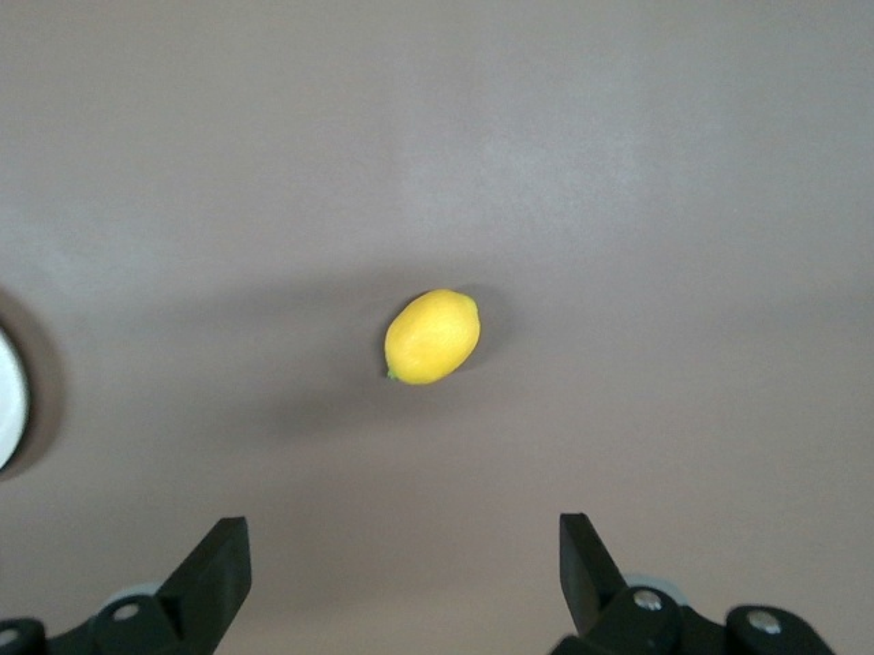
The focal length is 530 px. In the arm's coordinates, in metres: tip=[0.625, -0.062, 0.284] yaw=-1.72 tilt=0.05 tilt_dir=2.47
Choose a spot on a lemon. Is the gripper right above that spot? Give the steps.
Lemon: at (432, 335)
Spot straight below the gripper: (431, 360)
Gap right in the image ≈ 0.001 m
Gap up in the image ≈ 0.019 m
Image right, in the arm's axes = (cos(yaw), sin(yaw)) = (cos(-1.72), sin(-1.72)) = (-0.149, -0.989)
Image up, in the arm's axes = (-sin(yaw), cos(yaw)) = (0.989, -0.149)
Move = gap right × image right + gap up × image up = 0.001 × (-0.149, -0.989) + 0.019 × (0.989, -0.149) = (0.019, -0.004) m
Target = tip + move = (0.625, -0.062) + (0.019, -0.004) = (0.644, -0.066) m
Length of the move = √(0.019² + (-0.004)²) = 0.019 m
Lined up (within 0.02 m)? 0.019 < 0.02, so yes
